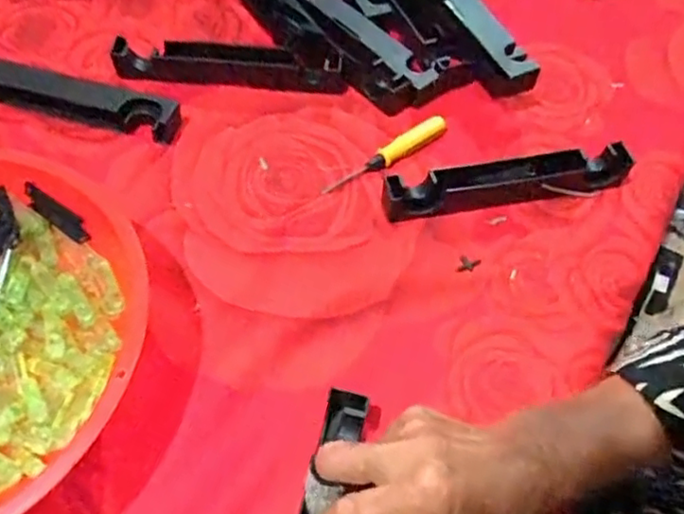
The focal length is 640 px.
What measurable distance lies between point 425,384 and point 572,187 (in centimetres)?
21.7

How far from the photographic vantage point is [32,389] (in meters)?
0.367

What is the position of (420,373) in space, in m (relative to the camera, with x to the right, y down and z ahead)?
(0.051, 0.075, 0.415)

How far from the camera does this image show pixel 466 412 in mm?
406

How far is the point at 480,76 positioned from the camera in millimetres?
552

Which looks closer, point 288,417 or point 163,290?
point 288,417

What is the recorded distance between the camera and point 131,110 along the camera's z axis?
1.695 ft

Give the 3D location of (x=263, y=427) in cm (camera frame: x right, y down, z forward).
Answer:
(-4.7, 10.3, 38.6)

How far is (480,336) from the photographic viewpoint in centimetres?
43.5

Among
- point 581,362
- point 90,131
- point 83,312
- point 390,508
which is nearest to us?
point 390,508

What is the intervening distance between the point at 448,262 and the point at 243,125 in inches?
8.47

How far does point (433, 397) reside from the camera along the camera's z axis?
40.8 centimetres

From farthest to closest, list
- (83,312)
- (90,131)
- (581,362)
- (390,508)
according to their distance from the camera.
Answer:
1. (90,131)
2. (581,362)
3. (83,312)
4. (390,508)

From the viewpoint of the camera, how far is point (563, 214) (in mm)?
510

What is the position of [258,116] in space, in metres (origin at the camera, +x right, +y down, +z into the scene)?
(-0.072, -0.121, 0.546)

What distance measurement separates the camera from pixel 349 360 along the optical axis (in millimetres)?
411

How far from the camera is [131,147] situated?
1.688ft

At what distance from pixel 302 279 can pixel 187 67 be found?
239mm

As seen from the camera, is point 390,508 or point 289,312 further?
point 289,312

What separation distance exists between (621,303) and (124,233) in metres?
0.344

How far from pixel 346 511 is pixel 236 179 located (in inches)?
11.32

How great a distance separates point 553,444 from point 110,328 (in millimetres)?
255

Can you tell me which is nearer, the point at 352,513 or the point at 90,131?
the point at 352,513
